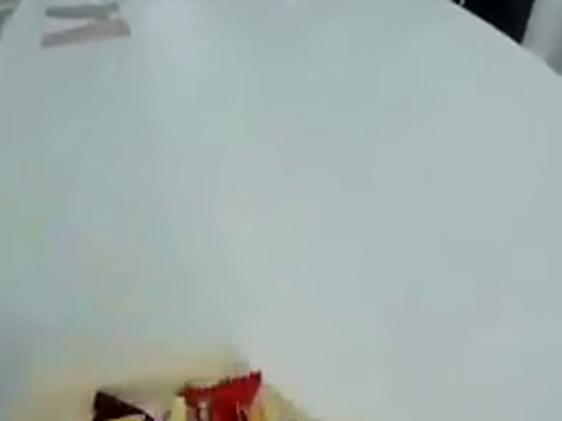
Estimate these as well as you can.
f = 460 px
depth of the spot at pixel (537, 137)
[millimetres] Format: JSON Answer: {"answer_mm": 622}
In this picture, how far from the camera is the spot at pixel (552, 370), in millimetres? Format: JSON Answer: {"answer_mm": 317}
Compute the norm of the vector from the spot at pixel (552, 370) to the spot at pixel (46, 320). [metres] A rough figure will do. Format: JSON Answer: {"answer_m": 0.40}
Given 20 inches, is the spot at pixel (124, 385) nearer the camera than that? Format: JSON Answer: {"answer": true}
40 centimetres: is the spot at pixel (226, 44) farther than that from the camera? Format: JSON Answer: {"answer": true}
